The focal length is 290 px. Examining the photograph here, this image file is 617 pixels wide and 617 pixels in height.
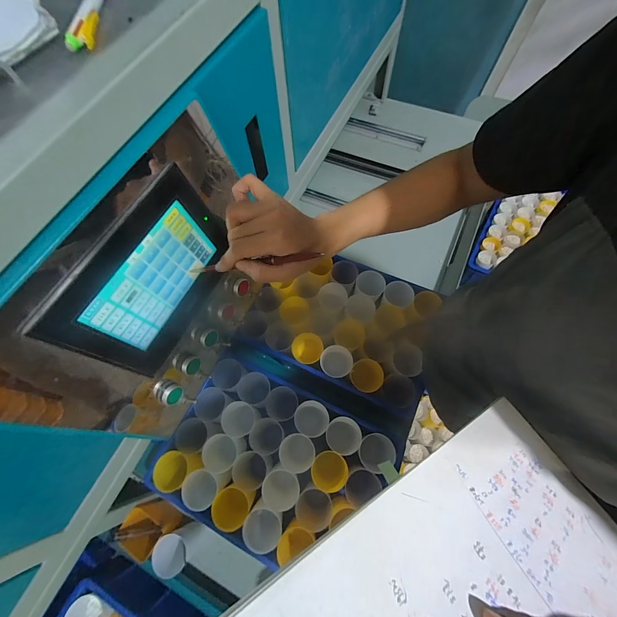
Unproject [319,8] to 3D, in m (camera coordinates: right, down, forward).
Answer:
(0.018, -0.486, 0.463)

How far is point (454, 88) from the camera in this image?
112.5 cm

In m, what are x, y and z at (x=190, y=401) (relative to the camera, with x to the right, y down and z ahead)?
(-0.173, 0.135, 0.417)

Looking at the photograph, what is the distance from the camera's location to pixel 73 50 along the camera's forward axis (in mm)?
258

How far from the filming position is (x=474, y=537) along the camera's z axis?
19.0cm

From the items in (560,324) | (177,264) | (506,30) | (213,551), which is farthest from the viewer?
(506,30)

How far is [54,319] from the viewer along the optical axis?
0.24 metres

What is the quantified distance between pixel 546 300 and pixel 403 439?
0.41m

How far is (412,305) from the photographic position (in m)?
0.59

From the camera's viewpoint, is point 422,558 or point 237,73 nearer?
point 422,558

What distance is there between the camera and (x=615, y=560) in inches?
8.03

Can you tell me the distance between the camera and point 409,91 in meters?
1.15

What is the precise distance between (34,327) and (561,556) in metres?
0.43

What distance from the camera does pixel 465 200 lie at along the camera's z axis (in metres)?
0.35

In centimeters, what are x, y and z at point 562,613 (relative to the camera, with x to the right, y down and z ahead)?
(15.5, 18.6, 17.4)

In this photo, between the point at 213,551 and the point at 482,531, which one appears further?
the point at 213,551

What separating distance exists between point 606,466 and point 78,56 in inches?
21.41

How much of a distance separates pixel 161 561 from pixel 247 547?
174mm

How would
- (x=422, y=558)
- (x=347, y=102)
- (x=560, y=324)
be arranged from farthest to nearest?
(x=347, y=102) → (x=560, y=324) → (x=422, y=558)

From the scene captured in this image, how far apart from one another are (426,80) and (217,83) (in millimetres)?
1169

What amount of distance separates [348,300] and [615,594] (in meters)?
0.49

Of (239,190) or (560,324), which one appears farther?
(239,190)

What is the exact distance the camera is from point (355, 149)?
94.2 cm
